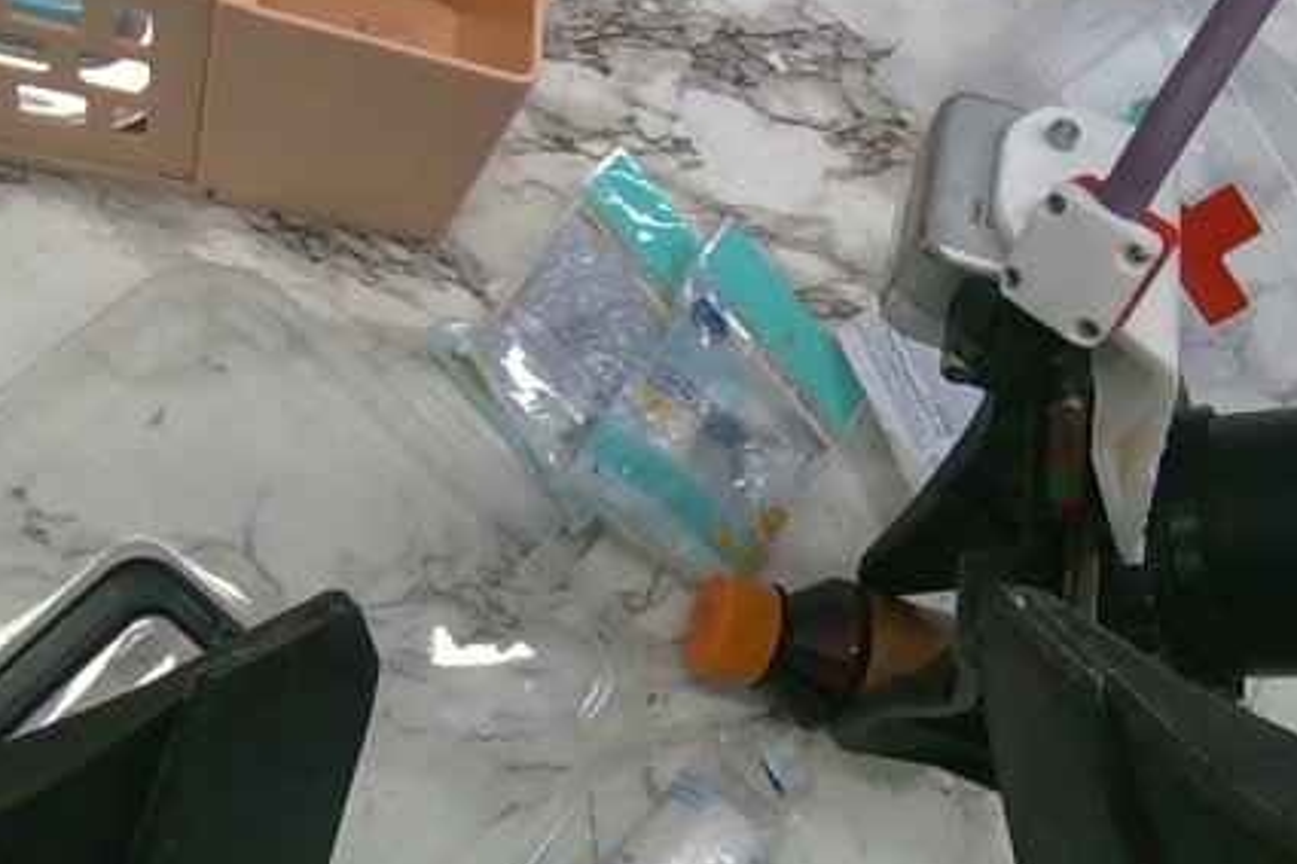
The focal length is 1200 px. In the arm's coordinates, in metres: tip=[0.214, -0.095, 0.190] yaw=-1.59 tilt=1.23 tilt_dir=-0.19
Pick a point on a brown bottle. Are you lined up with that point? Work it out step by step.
Brown bottle: at (819, 645)
Spot straight below the gripper: (391, 738)
Offset right in the picture ≈ 0.104 m
Offset up in the picture ≈ 0.025 m
Picture right, in the arm's axes = (cos(yaw), sin(yaw)) = (cos(-1.59), sin(-1.59)) = (-0.019, -1.000)
Picture up, in the arm's axes = (-sin(yaw), cos(yaw)) = (1.000, -0.019)
Move = offset right · picture right + offset up · picture up = 0.104 · (-0.019, -1.000) + 0.025 · (1.000, -0.019) = (0.023, -0.104) m
Goal = tip + move = (0.214, -0.095) + (0.023, -0.104) = (0.237, -0.199) m
Distance to move = √(0.023² + (-0.104)²) = 0.107 m
Lined up (within 0.02 m)? 0.107 ≥ 0.02, so no
